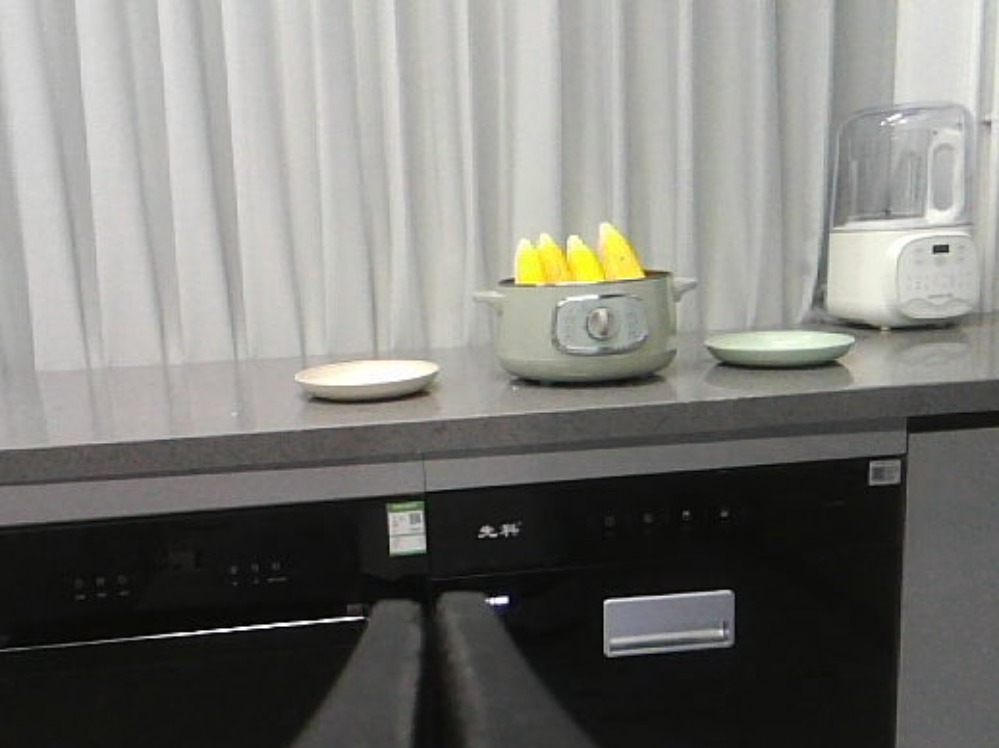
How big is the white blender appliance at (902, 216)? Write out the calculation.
Real span ~ 35.5 cm
Opposite edges: (902, 105), (902, 326)
Apparent span = 326 - 105 = 221 px
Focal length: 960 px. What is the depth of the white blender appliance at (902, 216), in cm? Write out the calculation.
Depth = focal length * real span / apparent span = 960 * 35.5 / 221 = 154.2 cm
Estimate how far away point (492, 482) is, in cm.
113.1
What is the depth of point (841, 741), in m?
1.242
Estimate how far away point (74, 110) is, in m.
1.603
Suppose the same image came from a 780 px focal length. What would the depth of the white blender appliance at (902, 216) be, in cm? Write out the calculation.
Depth = focal length * real span / apparent span = 780 * 35.5 / 221 = 125.3 cm
